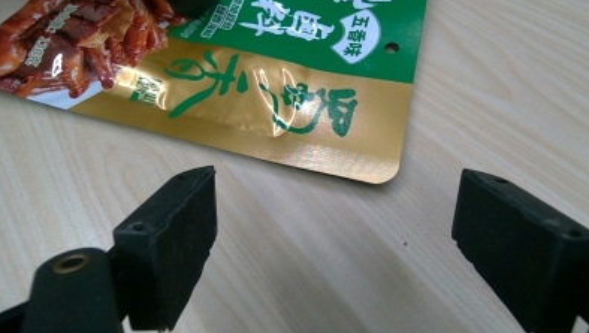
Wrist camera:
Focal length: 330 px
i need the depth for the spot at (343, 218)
About 135mm.
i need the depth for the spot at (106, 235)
About 136mm.
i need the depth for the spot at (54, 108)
About 169mm.
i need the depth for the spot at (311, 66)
About 168mm.
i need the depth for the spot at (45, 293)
About 53mm.
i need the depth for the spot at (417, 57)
About 176mm.
